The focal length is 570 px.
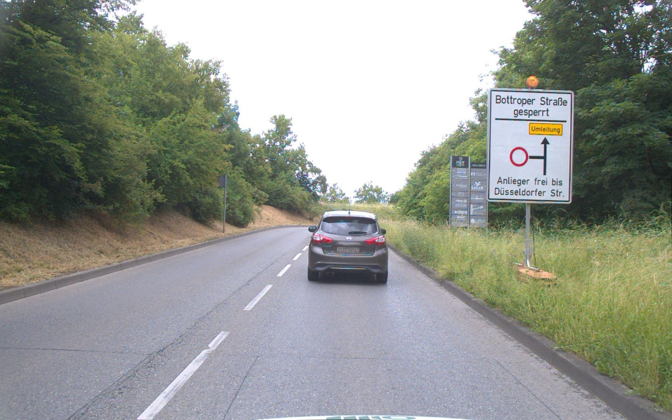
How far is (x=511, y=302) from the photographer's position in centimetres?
789

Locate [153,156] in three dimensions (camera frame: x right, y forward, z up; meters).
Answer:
(-7.37, 22.13, 1.85)

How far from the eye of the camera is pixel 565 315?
6357 millimetres

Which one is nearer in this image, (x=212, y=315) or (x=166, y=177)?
(x=212, y=315)

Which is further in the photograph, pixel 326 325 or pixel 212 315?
pixel 212 315

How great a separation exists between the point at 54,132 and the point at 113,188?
16.0ft

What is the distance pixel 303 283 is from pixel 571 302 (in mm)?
6214

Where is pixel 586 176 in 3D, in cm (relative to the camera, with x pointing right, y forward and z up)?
(841, 1941, 97)

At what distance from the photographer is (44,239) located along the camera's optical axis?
1447cm

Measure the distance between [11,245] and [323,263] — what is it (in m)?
7.12

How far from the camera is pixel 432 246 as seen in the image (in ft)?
49.0

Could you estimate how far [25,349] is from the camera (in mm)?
6090

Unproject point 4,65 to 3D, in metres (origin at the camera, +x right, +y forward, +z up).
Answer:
(-7.61, 12.77, 3.04)

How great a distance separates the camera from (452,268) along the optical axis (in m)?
12.1

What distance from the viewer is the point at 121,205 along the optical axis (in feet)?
61.7

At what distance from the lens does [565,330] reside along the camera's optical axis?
6.15 metres

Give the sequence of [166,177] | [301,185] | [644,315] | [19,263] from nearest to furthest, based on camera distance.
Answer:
[644,315] → [19,263] → [166,177] → [301,185]

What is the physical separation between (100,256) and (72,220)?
2.31 m

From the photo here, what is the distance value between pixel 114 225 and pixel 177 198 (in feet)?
18.0

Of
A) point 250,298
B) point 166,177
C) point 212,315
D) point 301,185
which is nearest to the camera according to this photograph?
point 212,315

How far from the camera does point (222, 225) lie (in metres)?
34.2

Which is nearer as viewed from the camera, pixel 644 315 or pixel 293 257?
pixel 644 315

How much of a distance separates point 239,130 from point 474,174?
90.5 feet
